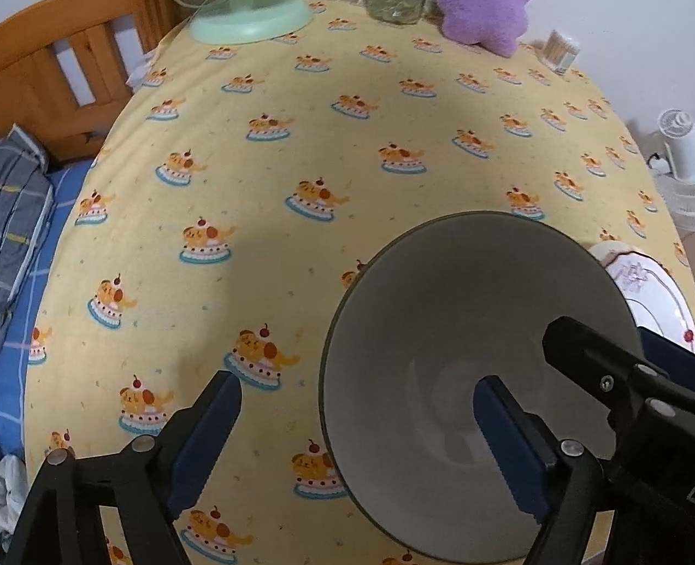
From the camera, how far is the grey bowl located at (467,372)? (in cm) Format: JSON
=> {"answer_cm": 13.3}
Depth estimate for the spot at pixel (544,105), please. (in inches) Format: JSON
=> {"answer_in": 13.3}
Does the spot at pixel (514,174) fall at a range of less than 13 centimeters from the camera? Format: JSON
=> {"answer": false}
